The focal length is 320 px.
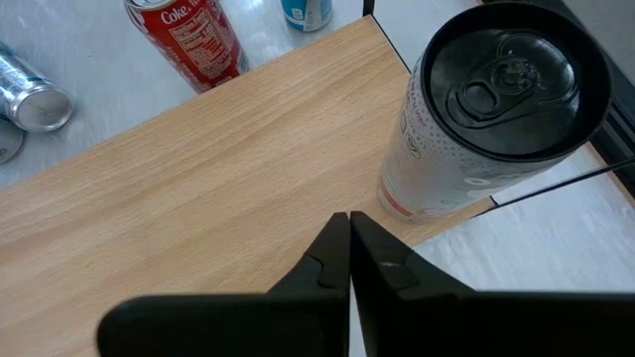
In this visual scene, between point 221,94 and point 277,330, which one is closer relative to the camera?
point 277,330

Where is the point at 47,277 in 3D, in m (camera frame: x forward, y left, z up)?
(0.260, 0.220, -0.080)

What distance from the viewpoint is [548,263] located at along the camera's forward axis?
266 millimetres

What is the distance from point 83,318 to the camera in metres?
0.249

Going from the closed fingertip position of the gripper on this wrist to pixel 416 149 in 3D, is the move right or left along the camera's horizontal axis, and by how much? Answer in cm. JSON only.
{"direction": "right", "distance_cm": 2.9}

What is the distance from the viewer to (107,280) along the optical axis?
0.834ft

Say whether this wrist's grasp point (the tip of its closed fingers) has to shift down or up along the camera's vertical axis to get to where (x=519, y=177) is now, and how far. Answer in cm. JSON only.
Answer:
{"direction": "up", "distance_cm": 1.9}

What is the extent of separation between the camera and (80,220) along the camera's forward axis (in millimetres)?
268

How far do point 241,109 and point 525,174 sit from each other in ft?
0.742

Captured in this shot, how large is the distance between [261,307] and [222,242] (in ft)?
0.759

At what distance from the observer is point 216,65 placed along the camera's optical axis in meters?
0.275

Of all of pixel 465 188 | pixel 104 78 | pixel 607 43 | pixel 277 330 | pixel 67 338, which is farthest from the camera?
pixel 104 78

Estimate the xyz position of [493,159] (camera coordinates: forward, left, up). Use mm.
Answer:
(100, -55, 6)

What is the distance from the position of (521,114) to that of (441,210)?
0.082 meters

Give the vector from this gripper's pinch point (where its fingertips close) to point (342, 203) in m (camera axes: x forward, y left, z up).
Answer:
(0.142, -0.009, -0.001)

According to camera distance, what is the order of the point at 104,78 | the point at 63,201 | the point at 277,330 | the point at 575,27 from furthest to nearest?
the point at 104,78
the point at 63,201
the point at 575,27
the point at 277,330

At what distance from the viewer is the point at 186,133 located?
10.91 inches

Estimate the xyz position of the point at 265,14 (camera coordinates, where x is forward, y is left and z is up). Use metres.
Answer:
(0.362, 0.059, 0.186)

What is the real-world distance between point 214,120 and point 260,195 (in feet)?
0.261

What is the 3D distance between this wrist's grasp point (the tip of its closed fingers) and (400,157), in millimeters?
60

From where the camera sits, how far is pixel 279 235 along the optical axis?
250 mm

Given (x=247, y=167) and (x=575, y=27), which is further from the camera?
(x=247, y=167)

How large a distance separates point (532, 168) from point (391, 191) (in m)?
0.105

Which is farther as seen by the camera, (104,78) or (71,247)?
(104,78)

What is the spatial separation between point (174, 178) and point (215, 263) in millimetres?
80

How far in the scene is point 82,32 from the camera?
0.373m

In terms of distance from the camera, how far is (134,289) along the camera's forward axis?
0.251 meters
